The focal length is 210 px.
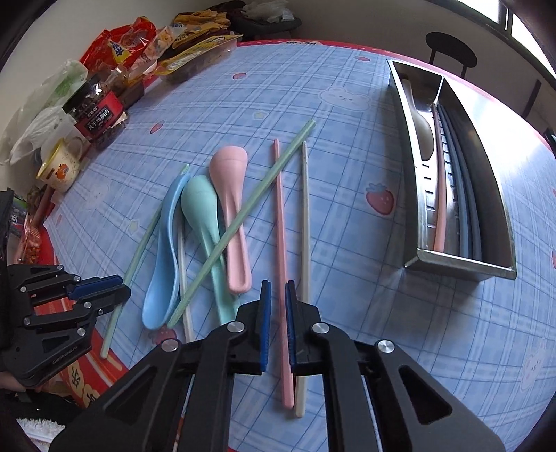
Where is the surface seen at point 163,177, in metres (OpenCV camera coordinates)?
(-0.128, -0.061, 0.213)

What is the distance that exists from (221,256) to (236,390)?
102 mm

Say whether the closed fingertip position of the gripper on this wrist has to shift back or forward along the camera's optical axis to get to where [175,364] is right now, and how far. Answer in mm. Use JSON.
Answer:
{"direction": "back", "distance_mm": 72}

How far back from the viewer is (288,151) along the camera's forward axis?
0.182m

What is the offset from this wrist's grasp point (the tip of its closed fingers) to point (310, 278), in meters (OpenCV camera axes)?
(0.022, -0.004, 0.014)

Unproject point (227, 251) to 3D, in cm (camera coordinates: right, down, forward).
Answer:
(-3.6, 1.5, 15.4)

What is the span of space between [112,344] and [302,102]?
13.54 inches

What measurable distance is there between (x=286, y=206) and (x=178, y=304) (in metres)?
0.115

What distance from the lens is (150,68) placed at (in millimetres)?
392

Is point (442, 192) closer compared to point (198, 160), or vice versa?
point (442, 192)

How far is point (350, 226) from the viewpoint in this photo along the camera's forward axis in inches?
6.06

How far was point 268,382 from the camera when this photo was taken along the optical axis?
0.388 ft

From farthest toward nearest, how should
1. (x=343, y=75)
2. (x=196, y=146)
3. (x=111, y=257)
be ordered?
(x=343, y=75) > (x=196, y=146) > (x=111, y=257)

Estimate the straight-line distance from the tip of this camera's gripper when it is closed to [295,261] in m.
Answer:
0.029

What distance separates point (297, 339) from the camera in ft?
0.251

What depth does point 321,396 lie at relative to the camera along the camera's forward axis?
0.355ft

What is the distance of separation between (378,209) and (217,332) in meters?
0.142

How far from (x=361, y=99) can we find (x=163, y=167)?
256mm

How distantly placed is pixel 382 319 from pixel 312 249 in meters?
0.072

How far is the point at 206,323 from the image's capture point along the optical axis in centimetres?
14.2

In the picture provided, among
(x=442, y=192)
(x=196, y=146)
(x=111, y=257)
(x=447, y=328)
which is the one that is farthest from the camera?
(x=196, y=146)

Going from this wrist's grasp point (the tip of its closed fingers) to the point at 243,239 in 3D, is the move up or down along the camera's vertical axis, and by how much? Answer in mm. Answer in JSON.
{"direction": "up", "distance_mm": 30}

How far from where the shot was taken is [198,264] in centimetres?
16.3

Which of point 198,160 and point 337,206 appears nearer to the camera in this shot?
point 337,206

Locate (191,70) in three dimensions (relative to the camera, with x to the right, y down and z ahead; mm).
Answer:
(-172, -325, 317)

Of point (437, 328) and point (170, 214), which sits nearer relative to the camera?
point (437, 328)

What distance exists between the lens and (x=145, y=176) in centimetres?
22.2
